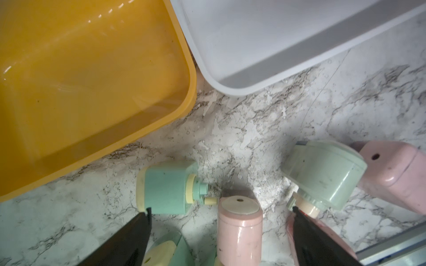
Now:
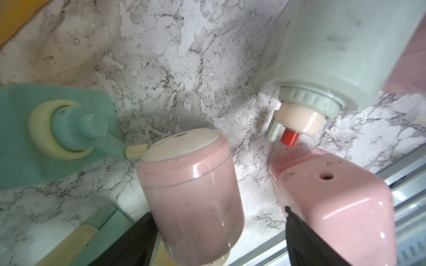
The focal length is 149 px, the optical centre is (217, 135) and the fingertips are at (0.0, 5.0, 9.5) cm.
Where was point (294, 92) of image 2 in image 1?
[305, 195]
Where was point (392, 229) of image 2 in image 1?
out of view
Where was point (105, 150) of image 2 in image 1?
[200, 200]
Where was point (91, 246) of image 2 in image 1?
[174, 256]
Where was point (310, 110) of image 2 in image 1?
[312, 205]
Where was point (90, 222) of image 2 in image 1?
[172, 239]
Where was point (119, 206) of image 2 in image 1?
[182, 233]
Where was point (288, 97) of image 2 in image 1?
[302, 196]
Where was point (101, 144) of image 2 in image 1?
[201, 196]
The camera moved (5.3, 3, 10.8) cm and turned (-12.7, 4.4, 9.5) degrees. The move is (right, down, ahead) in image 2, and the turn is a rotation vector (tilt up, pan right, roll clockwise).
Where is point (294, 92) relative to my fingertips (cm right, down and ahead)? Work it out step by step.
In image 1: (305, 195)
Lens distortion: small, but non-square pixels can throw off triangulation
Estimated depth ≈ 7.8 cm
Right of the camera ≈ 4.0 cm
Down from the camera ≈ -2.1 cm
Offset = (right, down, depth) - fingertips = (4.0, -2.1, 7.8) - (0.0, 5.0, 9.5) = (4.0, -7.1, -1.7) cm
Between the fingers? no
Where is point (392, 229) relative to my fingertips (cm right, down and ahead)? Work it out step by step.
In image 1: out of view, so can't triangulate
Estimated depth ≈ 8.8 cm
Right of the camera ≈ 10.4 cm
Down from the camera ≈ 5.3 cm
Offset = (right, down, depth) - fingertips = (10.4, 5.3, 8.8) - (0.0, 5.0, 9.5) = (10.4, 0.3, -0.7) cm
Between the fingers? no
